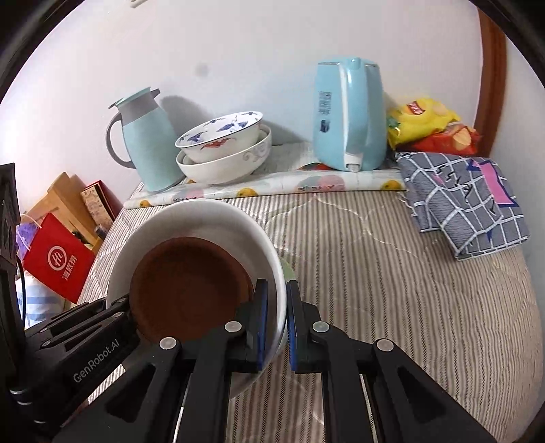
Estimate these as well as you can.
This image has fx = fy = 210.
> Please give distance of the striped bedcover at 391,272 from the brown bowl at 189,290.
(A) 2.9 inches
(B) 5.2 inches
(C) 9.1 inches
C
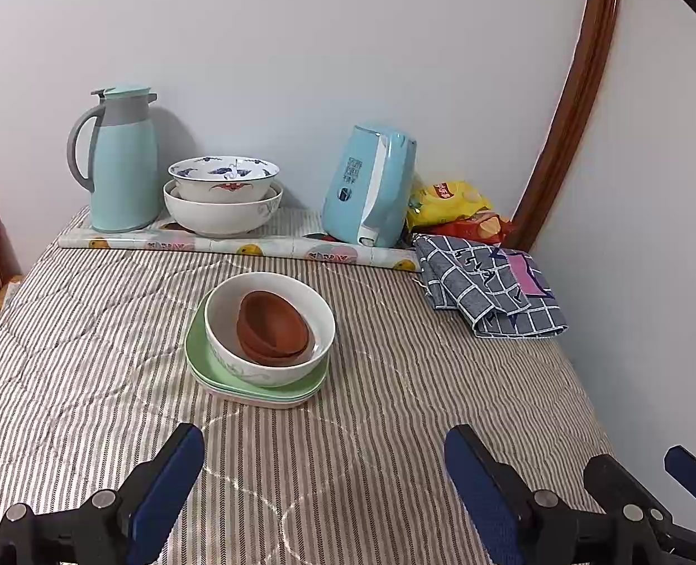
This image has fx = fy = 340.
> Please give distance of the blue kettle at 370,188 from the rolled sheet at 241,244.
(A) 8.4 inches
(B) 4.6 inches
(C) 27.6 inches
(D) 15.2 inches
A
